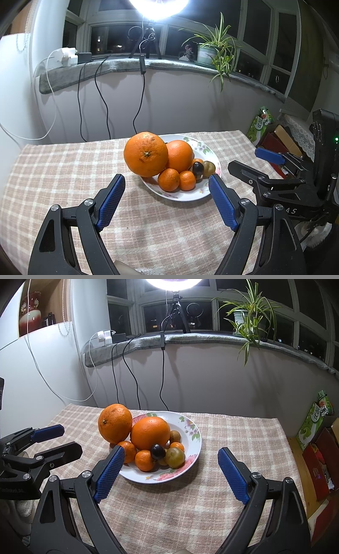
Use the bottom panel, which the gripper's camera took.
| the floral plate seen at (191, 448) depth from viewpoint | 223 mm |
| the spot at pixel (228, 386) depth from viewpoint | 449 mm |
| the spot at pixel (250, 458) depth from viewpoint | 210 mm |
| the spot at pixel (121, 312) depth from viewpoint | 823 mm |
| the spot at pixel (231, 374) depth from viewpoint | 420 mm |
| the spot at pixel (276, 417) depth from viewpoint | 460 mm |
